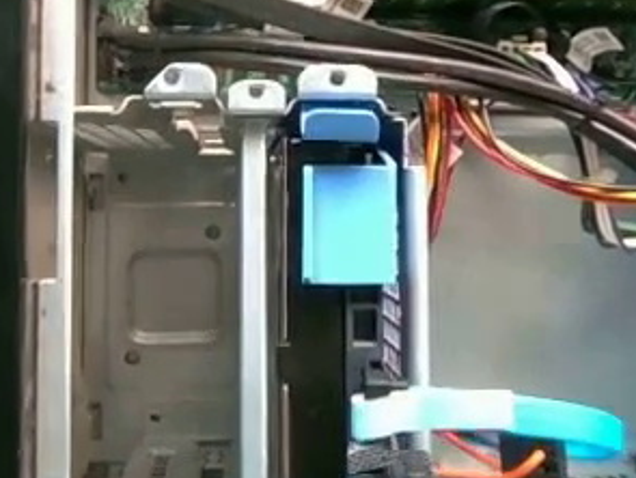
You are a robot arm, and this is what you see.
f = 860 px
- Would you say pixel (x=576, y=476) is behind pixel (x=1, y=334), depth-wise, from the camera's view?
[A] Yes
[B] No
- [A]
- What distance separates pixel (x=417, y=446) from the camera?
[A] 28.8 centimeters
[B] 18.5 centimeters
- [B]
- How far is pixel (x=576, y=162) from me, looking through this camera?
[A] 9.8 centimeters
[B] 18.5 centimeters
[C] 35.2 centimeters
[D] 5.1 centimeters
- [C]
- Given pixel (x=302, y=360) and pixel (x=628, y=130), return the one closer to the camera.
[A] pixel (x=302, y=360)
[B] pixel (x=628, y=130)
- [A]
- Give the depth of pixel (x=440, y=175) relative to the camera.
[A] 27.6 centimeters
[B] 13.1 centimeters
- [A]
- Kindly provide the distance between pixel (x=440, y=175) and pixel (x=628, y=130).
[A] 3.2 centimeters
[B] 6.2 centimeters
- [B]
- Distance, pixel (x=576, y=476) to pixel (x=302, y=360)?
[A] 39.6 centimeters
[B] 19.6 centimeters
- [B]
